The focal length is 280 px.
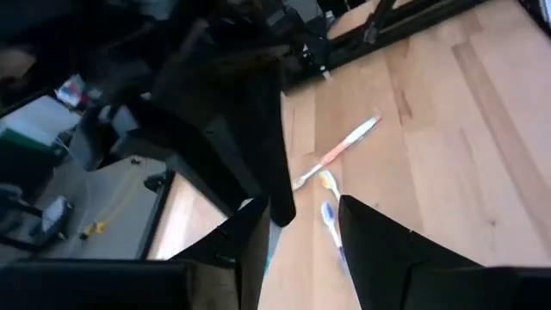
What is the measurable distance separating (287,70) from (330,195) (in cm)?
30.2

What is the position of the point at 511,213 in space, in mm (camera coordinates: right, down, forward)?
(240, 57, 283)

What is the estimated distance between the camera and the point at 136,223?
7.610ft

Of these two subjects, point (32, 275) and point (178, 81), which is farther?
point (178, 81)

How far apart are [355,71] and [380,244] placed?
51.3cm

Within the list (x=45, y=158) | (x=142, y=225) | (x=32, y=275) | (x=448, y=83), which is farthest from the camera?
(x=45, y=158)

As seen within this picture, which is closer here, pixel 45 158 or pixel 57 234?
pixel 57 234

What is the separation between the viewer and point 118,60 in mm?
106

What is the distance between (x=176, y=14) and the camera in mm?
101

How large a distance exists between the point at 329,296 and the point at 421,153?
0.220m

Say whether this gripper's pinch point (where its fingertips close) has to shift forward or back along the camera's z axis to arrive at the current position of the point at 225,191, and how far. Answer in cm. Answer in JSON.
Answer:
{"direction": "forward", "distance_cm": 2.5}

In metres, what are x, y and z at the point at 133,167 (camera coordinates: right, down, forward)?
(-1.535, 0.103, 2.951)

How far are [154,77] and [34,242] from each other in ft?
12.711

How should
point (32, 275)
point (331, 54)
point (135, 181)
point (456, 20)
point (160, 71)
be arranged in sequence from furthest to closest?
point (135, 181) > point (331, 54) > point (456, 20) > point (160, 71) > point (32, 275)

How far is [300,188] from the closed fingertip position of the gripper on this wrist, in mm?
348

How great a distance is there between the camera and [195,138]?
13.4 cm

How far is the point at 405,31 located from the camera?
0.496 metres

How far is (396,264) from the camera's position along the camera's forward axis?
0.204 ft

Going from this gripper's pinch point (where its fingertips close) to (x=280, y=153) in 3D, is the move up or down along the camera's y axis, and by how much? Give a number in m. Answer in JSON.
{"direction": "up", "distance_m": 0.021}

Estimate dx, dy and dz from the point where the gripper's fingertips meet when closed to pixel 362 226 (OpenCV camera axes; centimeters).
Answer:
(1.4, 0.0, -3.0)

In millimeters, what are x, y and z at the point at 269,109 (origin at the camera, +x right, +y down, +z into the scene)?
(-3, -19, 111)

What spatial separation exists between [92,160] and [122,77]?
6.0cm

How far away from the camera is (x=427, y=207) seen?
33.1cm

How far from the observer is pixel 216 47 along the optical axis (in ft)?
0.366

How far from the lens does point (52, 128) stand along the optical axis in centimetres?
428.7

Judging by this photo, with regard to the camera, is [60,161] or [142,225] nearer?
[142,225]

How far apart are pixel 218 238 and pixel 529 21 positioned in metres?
0.530
